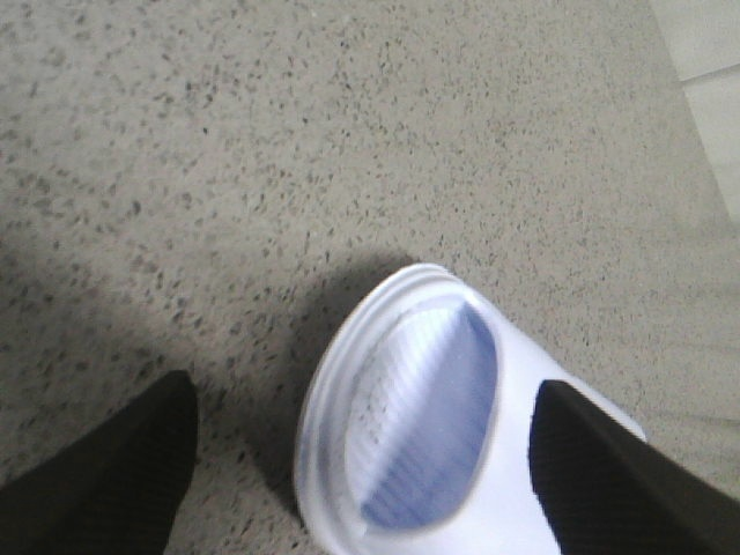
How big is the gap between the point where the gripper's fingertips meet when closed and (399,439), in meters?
0.063

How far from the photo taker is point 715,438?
0.455m

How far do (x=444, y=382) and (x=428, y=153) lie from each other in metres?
0.087

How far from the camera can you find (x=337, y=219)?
0.184 m

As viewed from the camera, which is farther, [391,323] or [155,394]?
[391,323]

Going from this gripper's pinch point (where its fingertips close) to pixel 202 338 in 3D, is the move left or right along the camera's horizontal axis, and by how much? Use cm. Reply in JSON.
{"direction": "left", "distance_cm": 4.3}

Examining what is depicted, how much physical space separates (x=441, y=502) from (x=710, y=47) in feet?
1.361

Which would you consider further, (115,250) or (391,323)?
(391,323)

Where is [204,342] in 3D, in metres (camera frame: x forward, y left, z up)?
(0.148, 0.043, -0.023)

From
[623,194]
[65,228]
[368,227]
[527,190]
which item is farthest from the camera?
[623,194]

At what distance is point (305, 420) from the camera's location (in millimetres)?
143

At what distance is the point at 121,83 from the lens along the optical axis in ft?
0.451

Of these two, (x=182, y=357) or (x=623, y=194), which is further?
(x=623, y=194)

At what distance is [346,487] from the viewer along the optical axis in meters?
0.148

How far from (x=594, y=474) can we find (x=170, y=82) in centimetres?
12.9

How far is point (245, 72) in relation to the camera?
162 mm

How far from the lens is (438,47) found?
0.228m

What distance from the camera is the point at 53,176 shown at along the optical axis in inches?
4.94

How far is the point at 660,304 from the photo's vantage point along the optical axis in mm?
387

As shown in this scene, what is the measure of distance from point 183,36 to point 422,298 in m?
0.098

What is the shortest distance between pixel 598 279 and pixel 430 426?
182 mm

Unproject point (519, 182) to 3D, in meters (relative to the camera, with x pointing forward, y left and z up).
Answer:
(0.266, -0.069, 0.034)

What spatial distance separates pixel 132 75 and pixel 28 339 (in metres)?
0.065

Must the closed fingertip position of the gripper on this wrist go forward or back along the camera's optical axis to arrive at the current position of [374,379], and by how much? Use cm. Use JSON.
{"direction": "forward", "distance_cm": 4.4}

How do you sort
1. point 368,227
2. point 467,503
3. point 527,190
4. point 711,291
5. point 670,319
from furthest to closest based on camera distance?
point 711,291 > point 670,319 > point 527,190 > point 368,227 > point 467,503

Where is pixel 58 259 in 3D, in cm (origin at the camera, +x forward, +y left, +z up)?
(12.5, 6.8, -0.1)

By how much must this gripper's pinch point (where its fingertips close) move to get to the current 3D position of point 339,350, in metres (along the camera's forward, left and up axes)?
(0.030, 0.008, 0.008)
